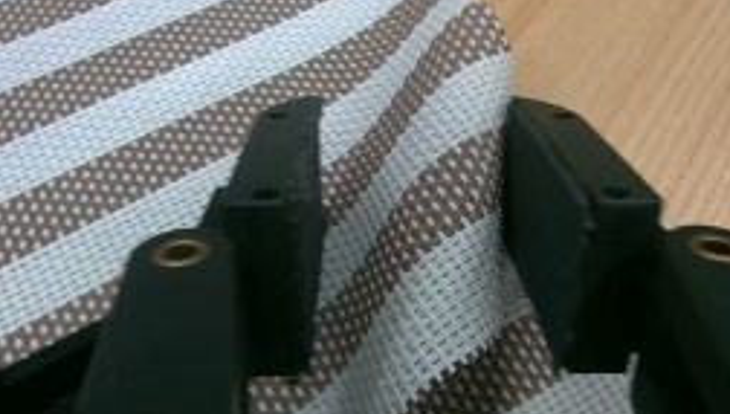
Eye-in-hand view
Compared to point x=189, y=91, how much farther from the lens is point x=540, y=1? 2.3 centimeters
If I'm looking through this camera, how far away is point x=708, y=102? 12.7 centimeters
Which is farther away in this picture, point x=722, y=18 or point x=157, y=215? point x=722, y=18
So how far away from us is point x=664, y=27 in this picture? 13.5 centimeters
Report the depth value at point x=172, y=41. 11.9 centimeters
